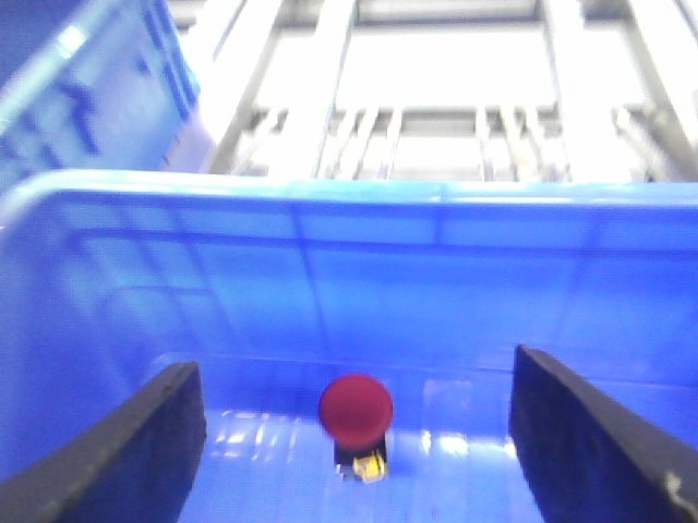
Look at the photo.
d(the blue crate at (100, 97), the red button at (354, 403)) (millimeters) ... 304
